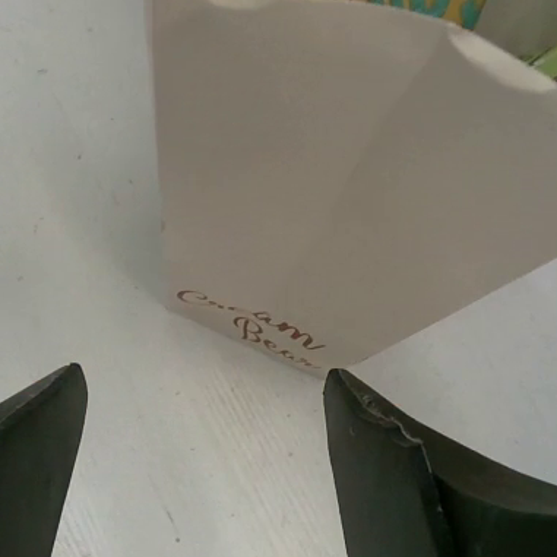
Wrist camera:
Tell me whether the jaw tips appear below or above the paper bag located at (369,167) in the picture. below
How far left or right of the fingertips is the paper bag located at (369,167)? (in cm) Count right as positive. 4.2
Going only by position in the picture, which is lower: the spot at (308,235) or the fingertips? the fingertips
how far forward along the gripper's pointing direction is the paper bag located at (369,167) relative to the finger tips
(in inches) 1.6
